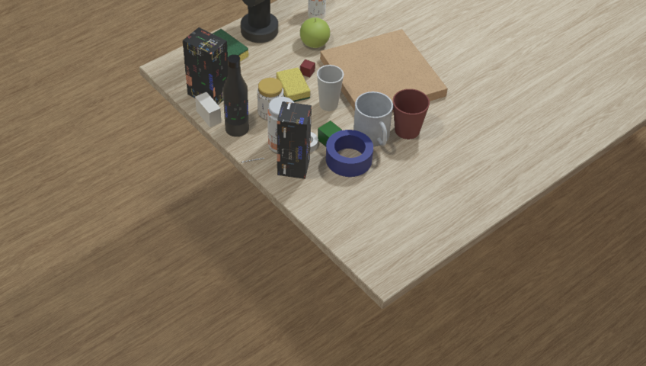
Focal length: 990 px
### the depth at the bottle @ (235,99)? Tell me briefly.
2.38 meters from the camera.

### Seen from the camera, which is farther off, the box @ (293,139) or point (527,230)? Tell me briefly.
Point (527,230) is the more distant one.

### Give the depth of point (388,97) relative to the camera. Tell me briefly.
2.55 meters.

